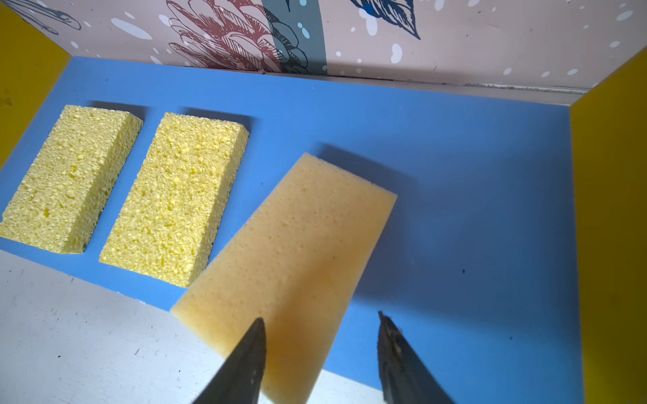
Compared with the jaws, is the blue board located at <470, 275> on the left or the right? right
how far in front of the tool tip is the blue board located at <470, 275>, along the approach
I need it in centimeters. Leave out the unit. 4.6
